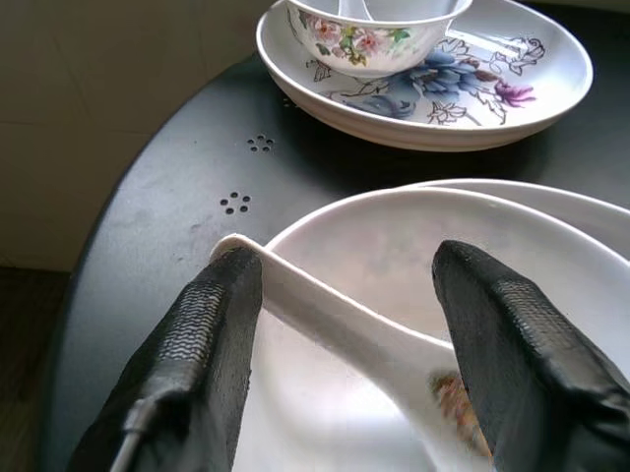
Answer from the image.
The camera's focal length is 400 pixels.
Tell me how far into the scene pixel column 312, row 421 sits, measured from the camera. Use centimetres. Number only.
13.0
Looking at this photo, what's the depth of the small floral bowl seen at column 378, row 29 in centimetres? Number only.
23.2
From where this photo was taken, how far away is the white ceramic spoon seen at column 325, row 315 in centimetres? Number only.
12.4
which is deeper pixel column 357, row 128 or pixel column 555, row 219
pixel column 357, row 128
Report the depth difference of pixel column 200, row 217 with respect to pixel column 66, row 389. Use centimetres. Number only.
5.7
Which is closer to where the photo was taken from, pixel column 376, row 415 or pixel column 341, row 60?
pixel column 376, row 415
